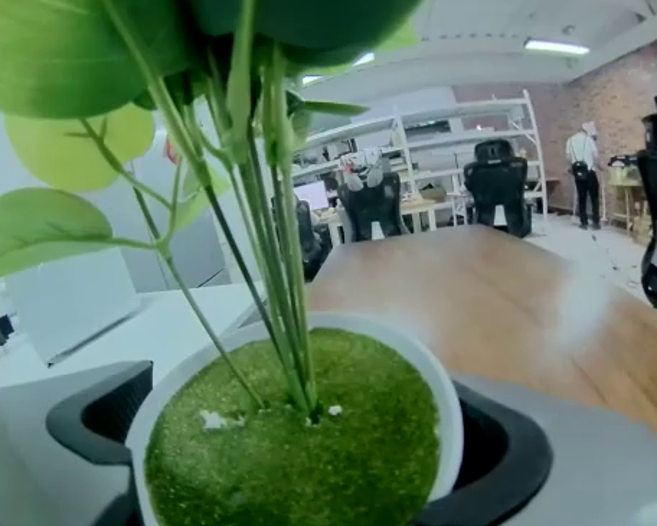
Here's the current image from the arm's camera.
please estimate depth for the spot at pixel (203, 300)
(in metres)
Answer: The spot at pixel (203, 300) sits about 0.453 metres away.
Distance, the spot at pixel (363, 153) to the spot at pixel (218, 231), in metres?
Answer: I get 1.160 metres.
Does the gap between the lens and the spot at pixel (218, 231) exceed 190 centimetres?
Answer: no
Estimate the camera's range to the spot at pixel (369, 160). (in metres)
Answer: I'd say 1.511 metres.
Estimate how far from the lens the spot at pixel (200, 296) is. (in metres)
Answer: The spot at pixel (200, 296) sits about 0.483 metres away.
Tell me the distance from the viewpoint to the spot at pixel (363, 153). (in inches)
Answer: Estimated at 59.7 inches.
